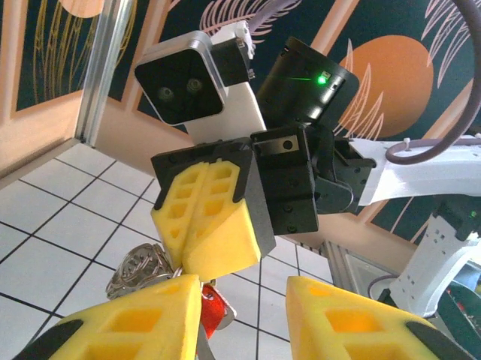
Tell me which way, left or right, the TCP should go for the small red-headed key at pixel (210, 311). left
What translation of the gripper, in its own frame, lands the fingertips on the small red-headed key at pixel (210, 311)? left 15 mm, down 44 mm, forward 28 mm
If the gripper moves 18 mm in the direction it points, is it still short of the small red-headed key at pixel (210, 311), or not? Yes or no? yes
